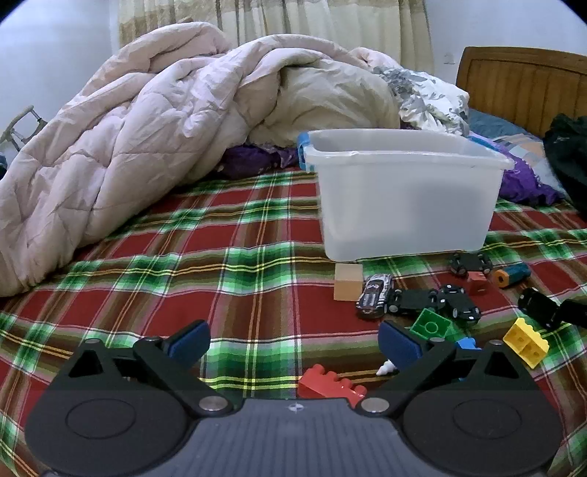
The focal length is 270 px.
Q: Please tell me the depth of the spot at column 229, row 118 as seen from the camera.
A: 0.581 m.
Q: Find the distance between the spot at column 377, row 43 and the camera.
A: 1.555 m.
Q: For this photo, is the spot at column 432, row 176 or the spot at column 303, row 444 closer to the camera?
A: The spot at column 303, row 444.
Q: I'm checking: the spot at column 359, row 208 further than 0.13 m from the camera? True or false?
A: True.
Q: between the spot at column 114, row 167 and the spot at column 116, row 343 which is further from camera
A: The spot at column 114, row 167.
